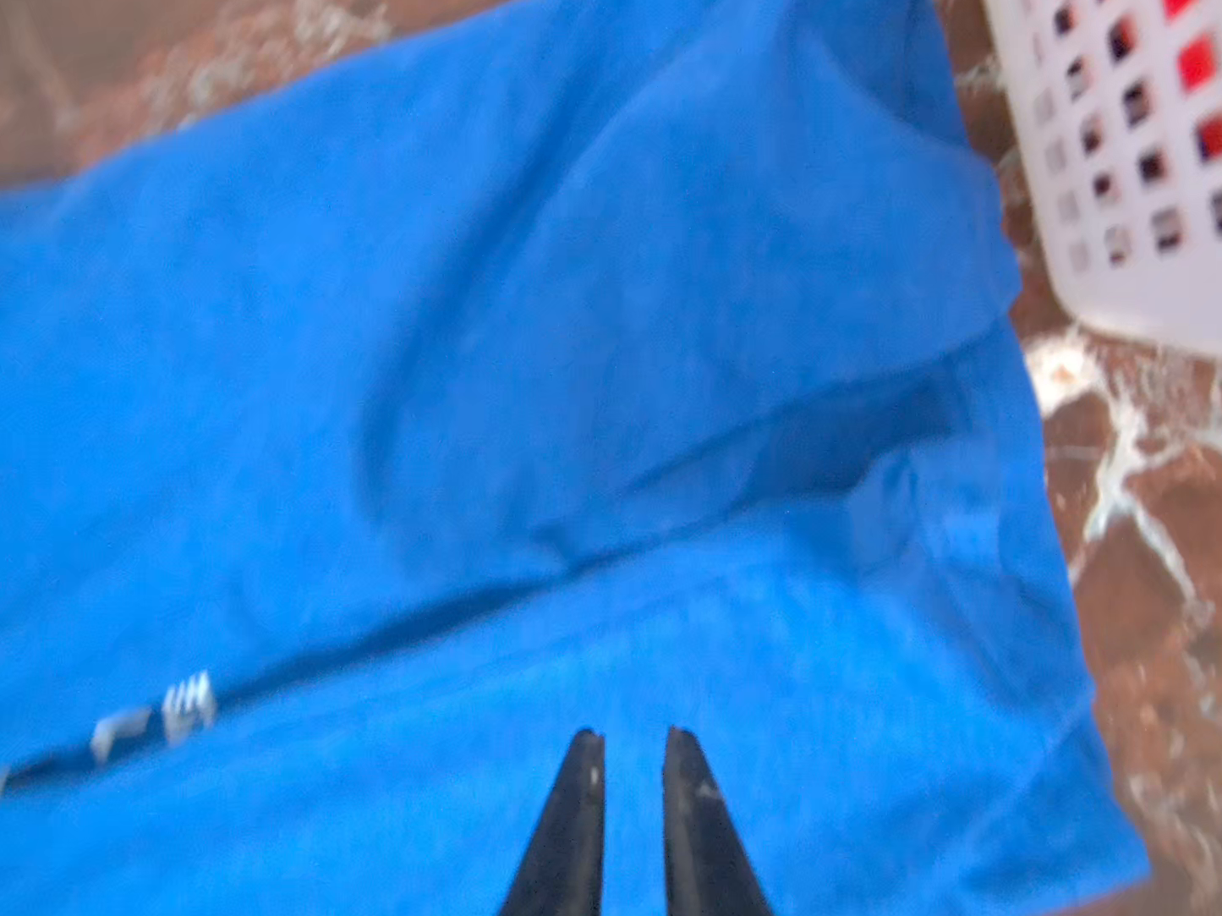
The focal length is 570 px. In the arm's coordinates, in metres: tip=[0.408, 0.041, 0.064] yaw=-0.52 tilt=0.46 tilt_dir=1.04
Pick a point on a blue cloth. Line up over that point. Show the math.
Blue cloth: at (487, 403)
Spot straight below the gripper: (622, 636)
Error right in the image: about -0.032 m
Error up in the image: about 0.056 m
Image right, in the arm's axes = (cos(yaw), sin(yaw)) = (cos(-0.52), sin(-0.52)) = (0.868, -0.497)
Image up, in the arm's axes = (-sin(yaw), cos(yaw)) = (0.497, 0.868)
Move = error right * image right + error up * image up = -0.032 * (0.868, -0.497) + 0.056 * (0.497, 0.868) = (0.000, 0.065) m
Goal = tip + move = (0.408, 0.041) + (0.000, 0.065) = (0.408, 0.106) m
Distance to move = sqrt(0.000^2 + 0.065^2) = 0.065 m
Already lined up (within 0.02 m)? 0.065 >= 0.02, so no
